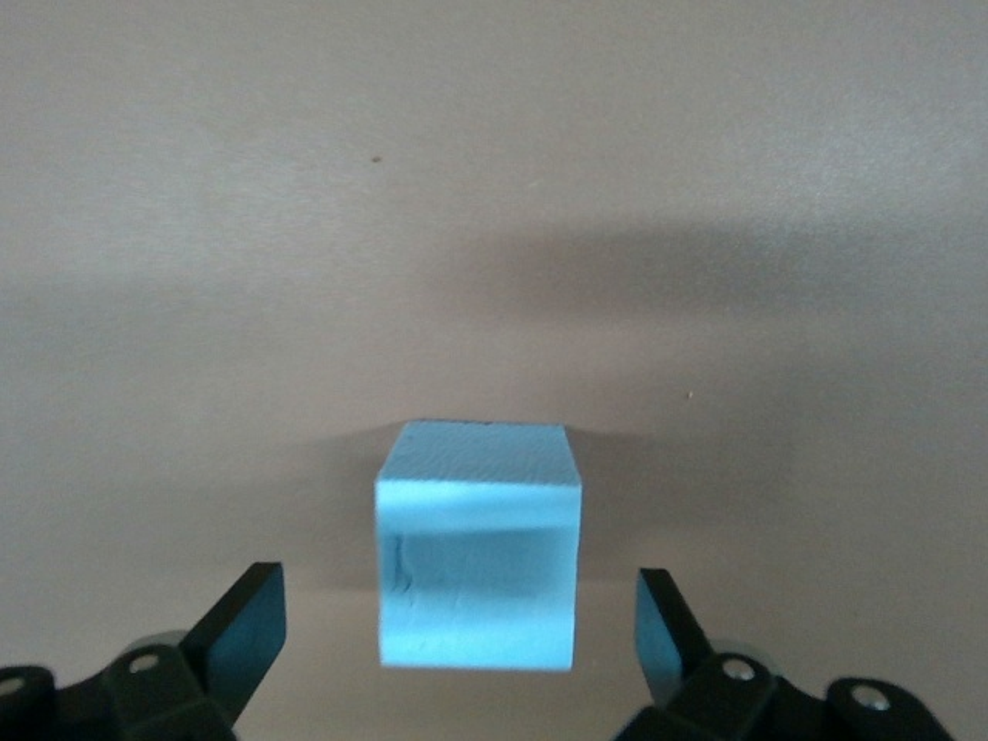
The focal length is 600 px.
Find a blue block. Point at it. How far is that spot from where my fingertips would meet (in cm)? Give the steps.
Where the fingertips would meet: pixel (461, 603), depth ≈ 16.4 cm
Blue block: pixel (479, 497), depth ≈ 15.8 cm
Forward = object depth − fingertip depth = 15.8 − 16.4 = -0.6 cm
Right of the fingertips ≈ 0.5 cm
Down from the fingertips ≈ -3.0 cm
Straight-line distance = √(forward² + right² + down²) = √((-0.6)² + 0.5² + (-3.0)²) = 3.1 cm
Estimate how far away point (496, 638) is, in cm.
16.8
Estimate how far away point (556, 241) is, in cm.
21.2
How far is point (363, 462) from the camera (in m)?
0.227
